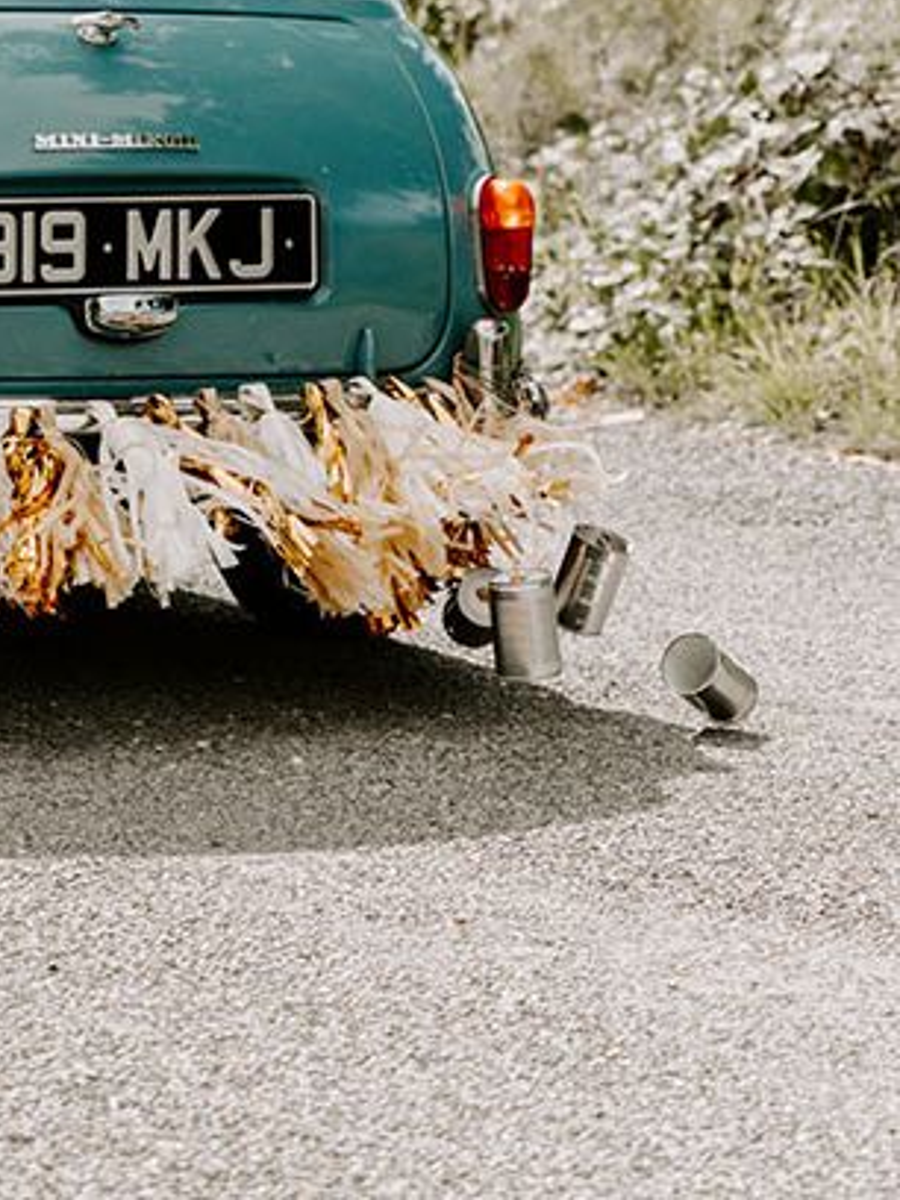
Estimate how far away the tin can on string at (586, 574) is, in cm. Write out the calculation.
Endpoints: (606, 528), (569, 634)
True size ≈ 18.8 cm
Apparent size = √((606 - 569)² + (634 - 528)²) = 112 px
Focal length ≈ 5510 px
Distance from the camera = focal length × true size / apparent size = 5510 × 18.8 / 112 = 924.9 cm
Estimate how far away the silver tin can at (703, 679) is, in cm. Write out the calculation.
Endpoints: (667, 645), (750, 715)
True size ≈ 17.9 cm
Apparent size = √((750 - 667)² + (715 - 645)²) = 109 px
Distance from the camera = focal length × true size / apparent size = 5510 × 17.9 / 109 = 904.9 cm
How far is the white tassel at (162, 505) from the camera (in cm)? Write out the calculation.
Endpoints: (112, 406), (185, 595)
True size ≈ 32.6 cm
Apparent size = √((185 - 112)² + (595 - 406)²) = 203 px
Distance from the camera = focal length × true size / apparent size = 5510 × 32.6 / 203 = 884.9 cm
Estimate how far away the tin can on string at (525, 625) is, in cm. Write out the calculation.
Endpoints: (521, 577), (530, 686)
True size ≈ 18.1 cm
Apparent size = √((530 - 521)² + (686 - 577)²) = 109 px
Distance from the camera = focal length × true size / apparent size = 5510 × 18.1 / 109 = 915.0 cm
